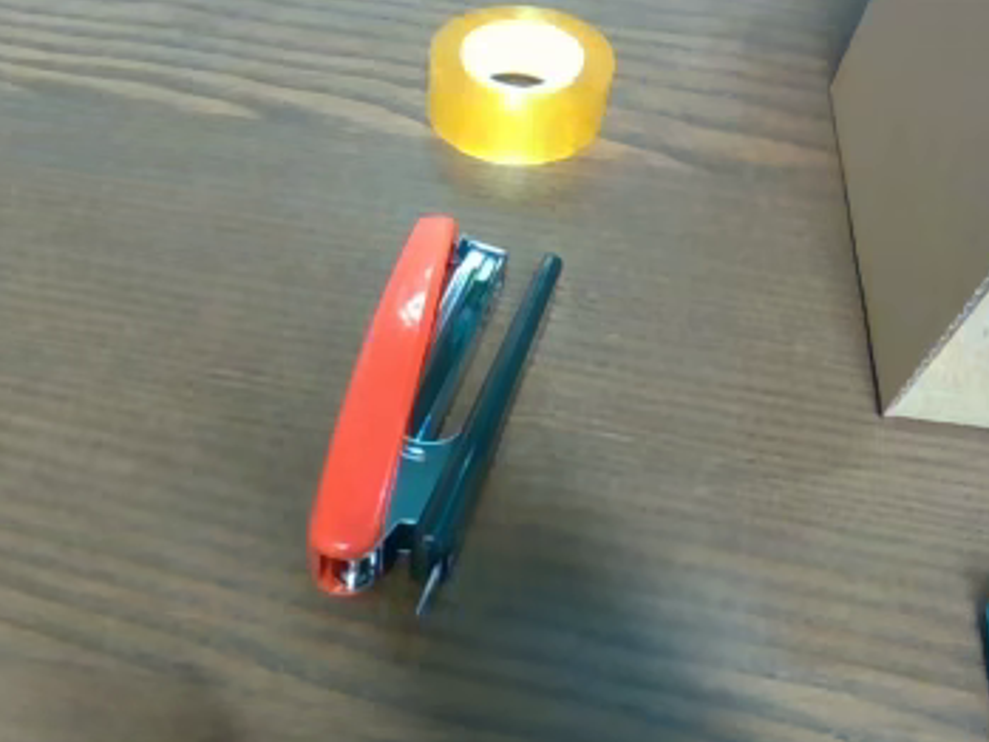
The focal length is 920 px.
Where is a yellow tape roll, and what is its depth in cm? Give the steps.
Location: (522, 60)
Opposite edges: (429, 84), (610, 84)
Span in the image = 610 - 429 = 181 px
Real span ≈ 5.3 cm
Depth = focal length * real span / span in the image = 920 * 5.3 / 181 = 26.9 cm
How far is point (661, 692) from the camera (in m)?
0.19
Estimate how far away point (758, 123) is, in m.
0.29
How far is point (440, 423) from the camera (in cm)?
21.8
